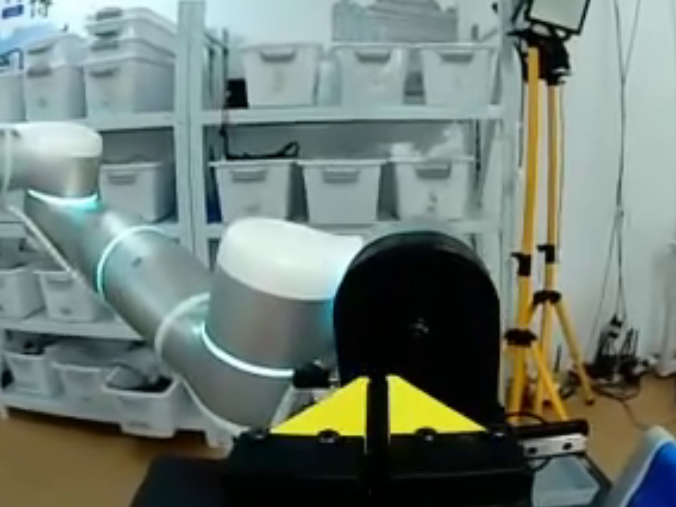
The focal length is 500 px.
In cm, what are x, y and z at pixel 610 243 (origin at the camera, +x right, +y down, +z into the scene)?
(142.8, -2.5, 236.9)

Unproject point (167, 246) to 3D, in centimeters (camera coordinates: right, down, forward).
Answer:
(-16.6, -0.5, 47.2)

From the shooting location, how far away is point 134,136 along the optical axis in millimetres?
2169

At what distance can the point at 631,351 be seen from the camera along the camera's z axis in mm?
2475

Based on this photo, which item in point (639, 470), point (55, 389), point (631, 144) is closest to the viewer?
point (639, 470)

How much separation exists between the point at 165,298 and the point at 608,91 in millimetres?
2505

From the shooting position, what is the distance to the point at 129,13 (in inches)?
64.69

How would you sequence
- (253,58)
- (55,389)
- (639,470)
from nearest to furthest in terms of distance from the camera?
(639,470) → (253,58) → (55,389)

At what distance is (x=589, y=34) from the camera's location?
7.057 feet

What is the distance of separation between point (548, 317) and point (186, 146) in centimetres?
159.7

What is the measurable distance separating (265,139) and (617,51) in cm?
185.3

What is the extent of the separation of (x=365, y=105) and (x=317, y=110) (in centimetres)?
17.1

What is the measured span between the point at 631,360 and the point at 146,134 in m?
2.767

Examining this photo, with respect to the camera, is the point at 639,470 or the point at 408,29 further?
the point at 408,29

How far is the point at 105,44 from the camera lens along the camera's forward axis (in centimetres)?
167.9

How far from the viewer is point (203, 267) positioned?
1.545 ft

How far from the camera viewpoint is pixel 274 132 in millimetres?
2140

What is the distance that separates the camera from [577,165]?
228.7 centimetres

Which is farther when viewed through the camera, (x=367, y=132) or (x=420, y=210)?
(x=367, y=132)

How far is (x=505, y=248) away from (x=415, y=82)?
0.723 m

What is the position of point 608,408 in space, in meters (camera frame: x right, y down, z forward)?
(1.278, 0.782, 2.096)

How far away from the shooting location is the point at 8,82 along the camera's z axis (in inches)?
67.18

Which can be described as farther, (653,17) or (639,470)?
(653,17)
